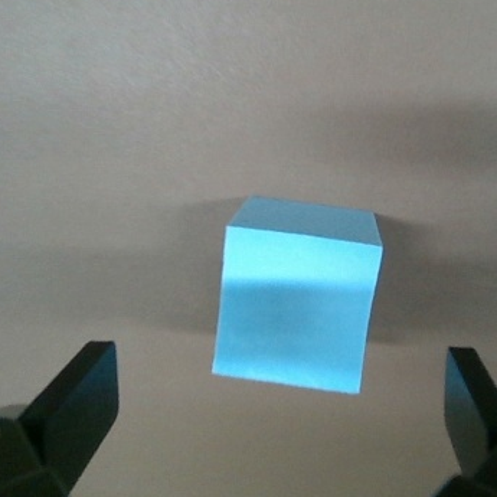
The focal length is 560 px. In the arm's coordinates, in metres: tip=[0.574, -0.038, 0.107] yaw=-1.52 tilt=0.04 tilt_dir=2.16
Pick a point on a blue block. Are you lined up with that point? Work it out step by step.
Blue block: at (296, 300)
Where the gripper would land: (291, 330)
Gap right in the picture ≈ 0.003 m
Gap up in the picture ≈ 0.012 m
Picture right, in the arm's axes = (cos(yaw), sin(yaw)) = (cos(-1.52), sin(-1.52)) = (0.051, -0.999)
Picture up, in the arm's axes = (-sin(yaw), cos(yaw)) = (0.999, 0.051)
Move = gap right × picture right + gap up × picture up = 0.003 × (0.051, -0.999) + 0.012 × (0.999, 0.051) = (0.012, -0.002) m
Target = tip + move = (0.574, -0.038) + (0.012, -0.002) = (0.586, -0.040) m
Distance to move = √(0.012² + (-0.002)²) = 0.012 m
Lined up (within 0.02 m)? 0.012 < 0.02, so yes
